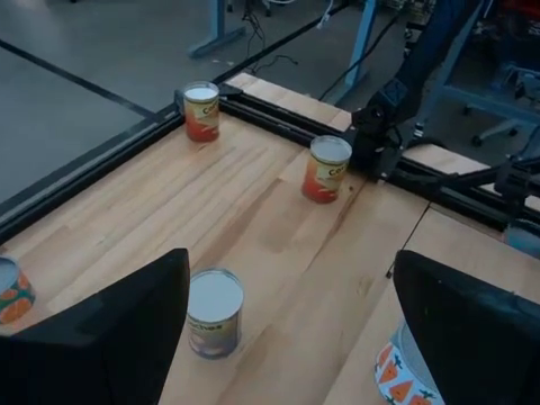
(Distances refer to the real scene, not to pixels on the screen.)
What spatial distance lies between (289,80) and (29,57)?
81.72 inches

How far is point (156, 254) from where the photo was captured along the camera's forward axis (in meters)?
0.541

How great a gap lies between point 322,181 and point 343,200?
7.2cm

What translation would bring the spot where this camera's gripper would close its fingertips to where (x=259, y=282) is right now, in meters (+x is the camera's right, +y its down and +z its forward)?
(-0.024, 0.096, 0.417)

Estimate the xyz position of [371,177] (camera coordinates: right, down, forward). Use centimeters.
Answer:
(20.0, -5.0, 72.1)

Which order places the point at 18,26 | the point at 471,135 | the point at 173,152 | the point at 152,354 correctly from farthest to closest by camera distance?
the point at 18,26 → the point at 471,135 → the point at 173,152 → the point at 152,354

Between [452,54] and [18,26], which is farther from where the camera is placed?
[18,26]

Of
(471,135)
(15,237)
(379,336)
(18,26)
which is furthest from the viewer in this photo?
(18,26)

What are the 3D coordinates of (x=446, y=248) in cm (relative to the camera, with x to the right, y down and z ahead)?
(19.8, 5.1, 41.0)

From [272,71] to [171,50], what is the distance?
92.1 centimetres

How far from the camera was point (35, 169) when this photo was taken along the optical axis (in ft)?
6.588

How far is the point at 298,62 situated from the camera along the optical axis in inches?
124.21

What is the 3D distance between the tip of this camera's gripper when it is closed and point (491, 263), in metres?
0.376

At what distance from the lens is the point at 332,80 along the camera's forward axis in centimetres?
299.1

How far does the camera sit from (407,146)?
2.582 ft

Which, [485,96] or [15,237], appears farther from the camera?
[485,96]

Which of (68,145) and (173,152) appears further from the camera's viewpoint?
(68,145)

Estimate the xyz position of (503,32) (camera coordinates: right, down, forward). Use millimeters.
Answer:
(1525, -1114, 2387)

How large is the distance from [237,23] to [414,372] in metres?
3.813

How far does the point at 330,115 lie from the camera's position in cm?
85.7

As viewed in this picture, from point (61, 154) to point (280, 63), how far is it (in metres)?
1.899

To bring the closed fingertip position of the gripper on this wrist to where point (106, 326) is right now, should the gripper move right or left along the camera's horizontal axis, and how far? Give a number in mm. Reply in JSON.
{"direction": "left", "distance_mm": 36}

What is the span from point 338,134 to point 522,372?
2.469 feet

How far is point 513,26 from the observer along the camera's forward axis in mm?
2346

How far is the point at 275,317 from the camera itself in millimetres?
490

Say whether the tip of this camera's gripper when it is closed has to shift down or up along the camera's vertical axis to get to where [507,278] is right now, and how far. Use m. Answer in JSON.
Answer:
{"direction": "down", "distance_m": 0.061}

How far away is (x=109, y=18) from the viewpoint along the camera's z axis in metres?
3.513
